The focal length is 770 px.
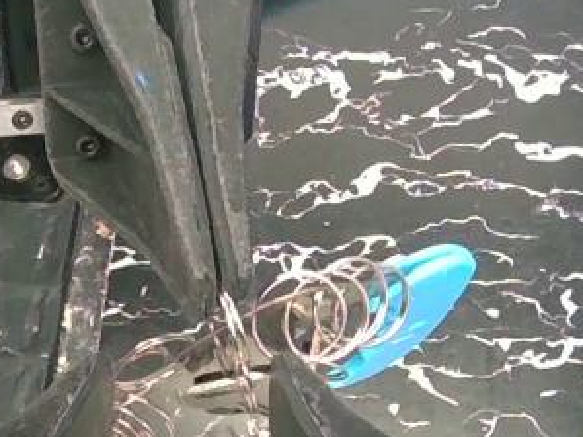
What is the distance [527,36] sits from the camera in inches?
23.31

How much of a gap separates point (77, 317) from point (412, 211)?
24.2 centimetres

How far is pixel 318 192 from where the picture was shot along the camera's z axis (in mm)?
544

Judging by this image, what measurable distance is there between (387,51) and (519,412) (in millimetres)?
274

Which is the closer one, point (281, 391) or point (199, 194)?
point (281, 391)

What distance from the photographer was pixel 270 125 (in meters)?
0.566

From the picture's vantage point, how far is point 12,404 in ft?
1.602

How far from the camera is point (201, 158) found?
0.162m

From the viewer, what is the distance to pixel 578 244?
0.529 m

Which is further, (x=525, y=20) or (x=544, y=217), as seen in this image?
(x=525, y=20)

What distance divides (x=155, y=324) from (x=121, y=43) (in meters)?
0.367

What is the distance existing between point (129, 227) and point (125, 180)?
0.043ft

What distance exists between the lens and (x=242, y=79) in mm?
169

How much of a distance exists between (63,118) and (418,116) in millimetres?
403

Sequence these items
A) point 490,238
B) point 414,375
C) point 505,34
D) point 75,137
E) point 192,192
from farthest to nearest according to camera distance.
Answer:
1. point 505,34
2. point 490,238
3. point 414,375
4. point 75,137
5. point 192,192

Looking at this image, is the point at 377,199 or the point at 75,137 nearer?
the point at 75,137

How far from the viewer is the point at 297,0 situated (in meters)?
0.607

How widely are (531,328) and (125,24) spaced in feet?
1.341

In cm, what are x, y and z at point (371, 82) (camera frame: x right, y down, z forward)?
(5.7, -9.8, 57.8)

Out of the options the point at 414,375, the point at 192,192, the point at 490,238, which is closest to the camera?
the point at 192,192

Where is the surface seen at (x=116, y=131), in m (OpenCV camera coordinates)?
(-0.042, -0.021, 0.181)

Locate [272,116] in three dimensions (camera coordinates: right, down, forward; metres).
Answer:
(-0.015, -0.074, 0.568)

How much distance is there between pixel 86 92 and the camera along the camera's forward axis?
189 millimetres
